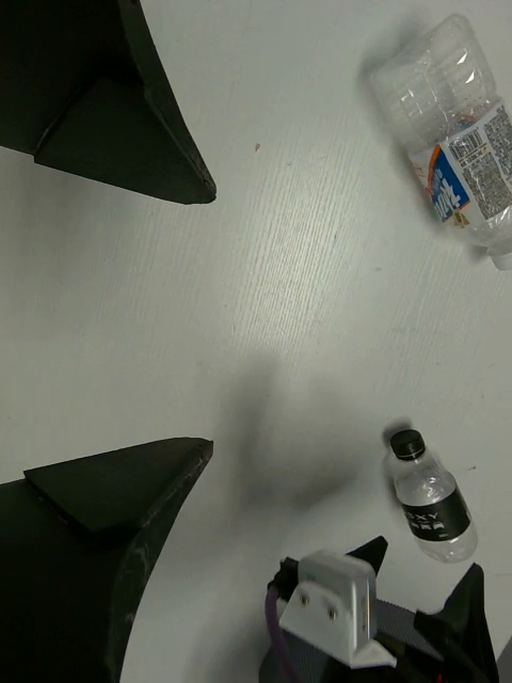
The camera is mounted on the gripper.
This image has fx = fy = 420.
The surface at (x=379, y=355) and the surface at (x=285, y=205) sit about 0.17 m from each other.
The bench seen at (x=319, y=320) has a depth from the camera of 0.40 m.
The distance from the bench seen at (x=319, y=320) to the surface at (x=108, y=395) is 0.22 m.
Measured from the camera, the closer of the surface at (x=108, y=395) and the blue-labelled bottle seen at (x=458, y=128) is the blue-labelled bottle seen at (x=458, y=128).
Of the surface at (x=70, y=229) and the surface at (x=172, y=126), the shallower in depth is the surface at (x=172, y=126).
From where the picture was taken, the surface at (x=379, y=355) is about 0.41 m away.
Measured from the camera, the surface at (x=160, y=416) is 0.41 m away.
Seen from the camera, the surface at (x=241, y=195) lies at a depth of 0.36 m.
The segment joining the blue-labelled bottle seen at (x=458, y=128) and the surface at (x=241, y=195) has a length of 0.17 m.
